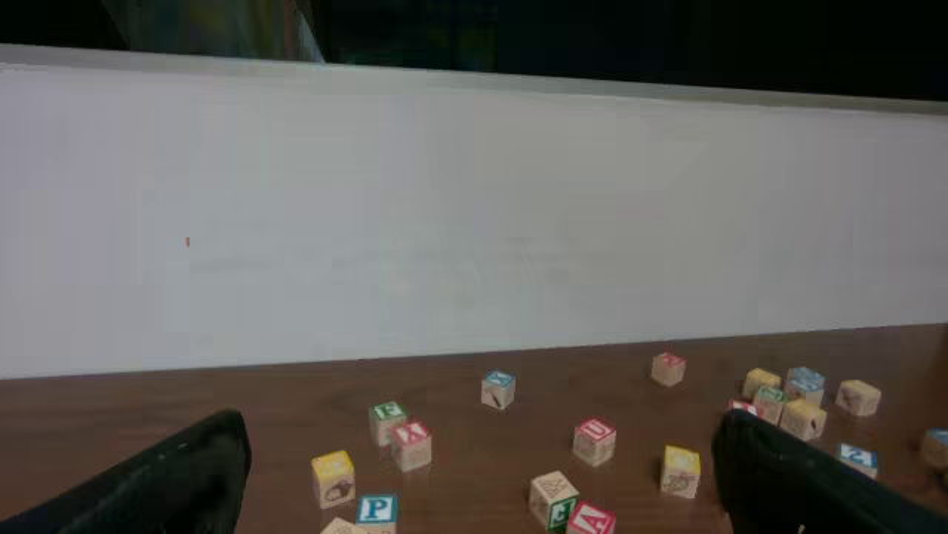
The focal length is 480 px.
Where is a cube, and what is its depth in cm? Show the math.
Location: (594, 435)
Edge pixels: (576, 433), (613, 451)
Size in the image = sqrt((613 - 576)**2 + (451 - 433)**2) = 41 px
Real size ~ 4.1 cm
Depth = focal length * real size / size in the image = 480 * 4.1 / 41 = 48.0 cm
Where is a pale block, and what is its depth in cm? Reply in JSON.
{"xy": [856, 399], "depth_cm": 57.5}
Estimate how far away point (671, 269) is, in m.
0.723
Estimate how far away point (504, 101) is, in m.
0.603
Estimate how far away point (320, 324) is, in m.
0.635
